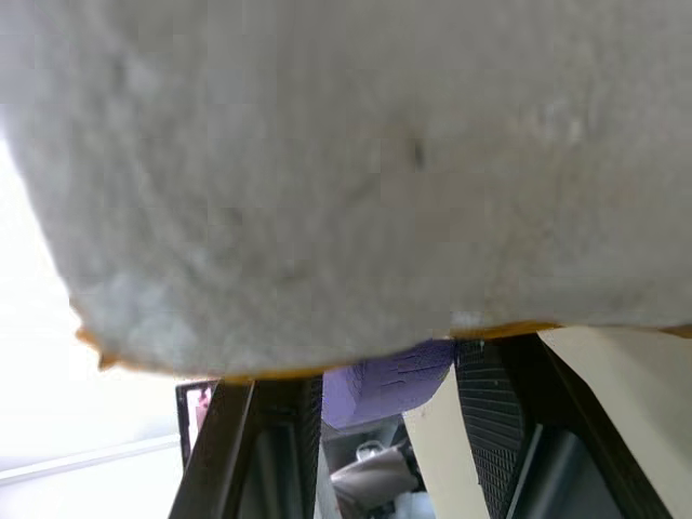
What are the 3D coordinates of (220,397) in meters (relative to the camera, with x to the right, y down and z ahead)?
(-0.019, 0.021, 0.066)

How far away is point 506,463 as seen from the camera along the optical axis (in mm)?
66

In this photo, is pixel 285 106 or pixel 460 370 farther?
pixel 460 370

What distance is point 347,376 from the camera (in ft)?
0.311

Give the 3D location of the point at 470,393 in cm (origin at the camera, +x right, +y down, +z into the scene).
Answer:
(2.4, 2.6, 8.2)

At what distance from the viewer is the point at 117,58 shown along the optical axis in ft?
0.169

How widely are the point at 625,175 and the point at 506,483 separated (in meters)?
0.050

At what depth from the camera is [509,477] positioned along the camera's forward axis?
2.55 inches

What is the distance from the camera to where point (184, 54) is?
0.166 feet

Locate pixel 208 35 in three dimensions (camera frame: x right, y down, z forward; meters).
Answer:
(-0.016, -0.027, 0.050)

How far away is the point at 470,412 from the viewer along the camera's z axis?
8.3cm

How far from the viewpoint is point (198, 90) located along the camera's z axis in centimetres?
5.3

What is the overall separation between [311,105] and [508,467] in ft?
0.198

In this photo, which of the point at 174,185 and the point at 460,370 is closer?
the point at 174,185

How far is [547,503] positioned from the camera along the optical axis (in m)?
0.062

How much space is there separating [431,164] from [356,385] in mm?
54

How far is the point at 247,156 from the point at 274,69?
0.037 feet

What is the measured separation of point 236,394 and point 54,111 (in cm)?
4.6

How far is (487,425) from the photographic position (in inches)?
2.90

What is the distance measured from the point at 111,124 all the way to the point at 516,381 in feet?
0.219
